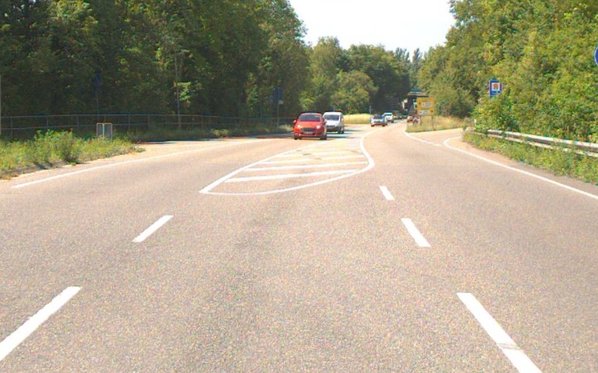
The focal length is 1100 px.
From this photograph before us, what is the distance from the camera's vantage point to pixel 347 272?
32.7 feet

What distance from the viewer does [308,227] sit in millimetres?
13632

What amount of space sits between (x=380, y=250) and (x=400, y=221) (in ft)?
9.24

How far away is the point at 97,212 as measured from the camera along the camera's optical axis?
15.2 metres

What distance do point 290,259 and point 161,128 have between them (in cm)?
4749

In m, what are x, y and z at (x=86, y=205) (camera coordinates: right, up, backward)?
(-3.13, -0.26, -16.29)

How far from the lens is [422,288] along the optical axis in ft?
30.3

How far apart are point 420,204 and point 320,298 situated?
27.4ft

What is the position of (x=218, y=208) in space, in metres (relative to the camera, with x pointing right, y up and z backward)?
(-1.16, -0.31, -15.89)

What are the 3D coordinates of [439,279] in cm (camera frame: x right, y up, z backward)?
(123, -77, -962)

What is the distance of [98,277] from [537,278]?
3.82 meters

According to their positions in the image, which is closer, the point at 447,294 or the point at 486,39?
the point at 447,294

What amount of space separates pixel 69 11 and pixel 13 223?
138 feet

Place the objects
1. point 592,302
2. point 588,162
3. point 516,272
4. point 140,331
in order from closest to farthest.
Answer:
1. point 140,331
2. point 592,302
3. point 516,272
4. point 588,162

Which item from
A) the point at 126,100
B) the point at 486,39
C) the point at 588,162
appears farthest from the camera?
the point at 126,100

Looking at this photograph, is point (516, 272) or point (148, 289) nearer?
point (148, 289)

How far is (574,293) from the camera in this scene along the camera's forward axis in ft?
29.7

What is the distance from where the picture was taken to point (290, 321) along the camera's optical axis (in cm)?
774

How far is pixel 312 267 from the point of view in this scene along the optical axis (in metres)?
10.3

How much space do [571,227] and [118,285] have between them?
6.66 m

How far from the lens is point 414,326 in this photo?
762 centimetres

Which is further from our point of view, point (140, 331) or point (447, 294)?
point (447, 294)

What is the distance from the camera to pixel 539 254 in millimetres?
11350
